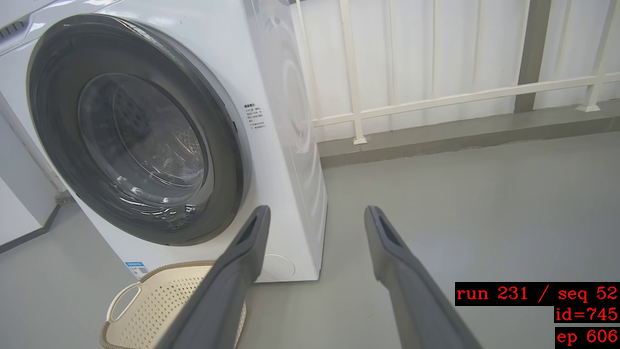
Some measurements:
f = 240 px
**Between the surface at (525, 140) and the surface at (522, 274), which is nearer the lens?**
the surface at (522, 274)

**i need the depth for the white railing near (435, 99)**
115.8 centimetres

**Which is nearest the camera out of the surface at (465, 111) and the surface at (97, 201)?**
the surface at (97, 201)

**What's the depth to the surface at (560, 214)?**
64.9 centimetres

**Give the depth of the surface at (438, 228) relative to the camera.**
71.6 centimetres

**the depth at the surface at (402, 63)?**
110.8 centimetres

